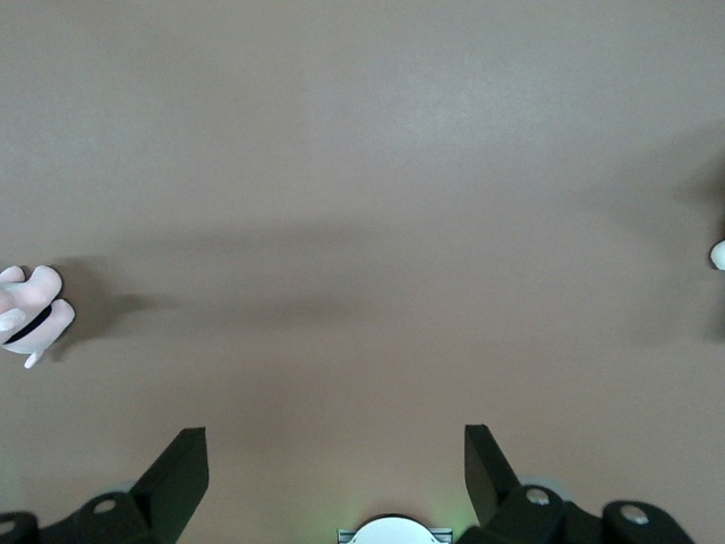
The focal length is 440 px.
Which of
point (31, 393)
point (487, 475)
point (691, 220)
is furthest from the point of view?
point (31, 393)

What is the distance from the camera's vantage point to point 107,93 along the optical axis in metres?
0.553

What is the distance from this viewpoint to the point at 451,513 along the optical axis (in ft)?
2.268

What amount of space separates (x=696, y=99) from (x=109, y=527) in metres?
0.684

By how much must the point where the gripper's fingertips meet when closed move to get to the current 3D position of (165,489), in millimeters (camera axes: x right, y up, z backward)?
(-44, 1, 45)

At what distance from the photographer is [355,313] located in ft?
2.014

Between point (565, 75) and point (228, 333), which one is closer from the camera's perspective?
point (565, 75)

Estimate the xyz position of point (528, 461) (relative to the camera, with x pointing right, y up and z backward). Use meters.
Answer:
(0.248, -0.286, -0.663)

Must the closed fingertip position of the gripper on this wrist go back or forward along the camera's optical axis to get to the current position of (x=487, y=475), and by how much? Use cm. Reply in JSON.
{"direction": "back", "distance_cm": 4.5}

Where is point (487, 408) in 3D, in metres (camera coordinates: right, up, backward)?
(0.180, -0.198, -0.643)

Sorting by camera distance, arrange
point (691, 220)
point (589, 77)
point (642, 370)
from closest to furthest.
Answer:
point (589, 77)
point (691, 220)
point (642, 370)

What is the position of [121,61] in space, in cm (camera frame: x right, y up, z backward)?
(-30.5, 26.5, -54.3)

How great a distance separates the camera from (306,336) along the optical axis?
2.052 feet

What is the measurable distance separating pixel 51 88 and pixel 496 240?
607mm

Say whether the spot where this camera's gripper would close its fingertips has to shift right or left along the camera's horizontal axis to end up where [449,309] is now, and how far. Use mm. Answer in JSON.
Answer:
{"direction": "right", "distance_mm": 127}

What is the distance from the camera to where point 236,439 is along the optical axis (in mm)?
673

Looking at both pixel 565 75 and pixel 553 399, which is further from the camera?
pixel 553 399

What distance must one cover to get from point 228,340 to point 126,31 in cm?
41.8

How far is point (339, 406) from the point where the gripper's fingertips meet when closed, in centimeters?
50.7

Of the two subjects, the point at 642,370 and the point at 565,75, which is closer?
the point at 565,75

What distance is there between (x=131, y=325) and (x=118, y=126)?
27.6 centimetres

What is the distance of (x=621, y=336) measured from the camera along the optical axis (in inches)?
23.93

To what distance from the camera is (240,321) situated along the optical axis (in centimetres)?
62.3

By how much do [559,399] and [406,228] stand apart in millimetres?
338

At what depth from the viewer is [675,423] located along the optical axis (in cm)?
63.8

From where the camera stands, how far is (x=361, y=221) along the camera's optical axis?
583 mm

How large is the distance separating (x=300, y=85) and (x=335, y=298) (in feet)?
0.917
